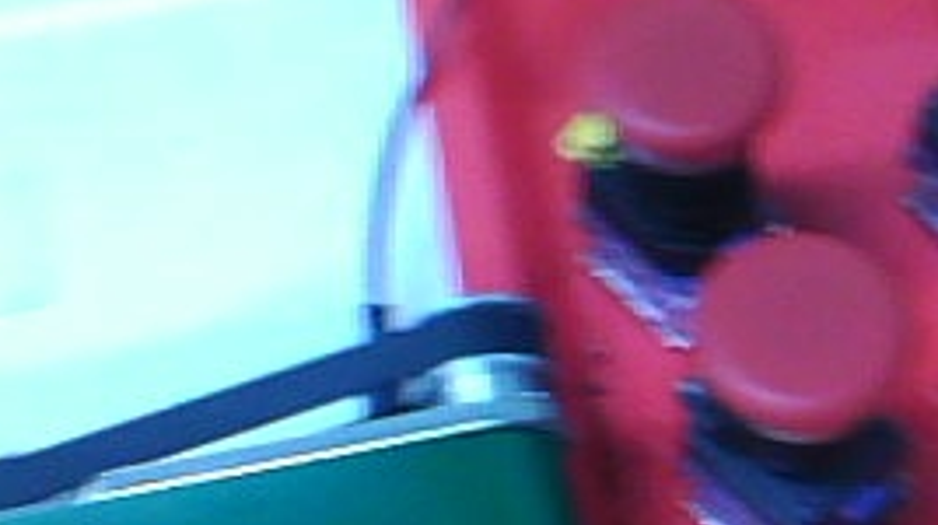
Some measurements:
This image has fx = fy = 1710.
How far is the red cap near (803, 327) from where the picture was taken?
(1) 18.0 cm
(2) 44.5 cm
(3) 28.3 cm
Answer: 3
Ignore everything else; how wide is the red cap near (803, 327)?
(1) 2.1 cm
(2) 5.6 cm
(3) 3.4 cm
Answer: 3
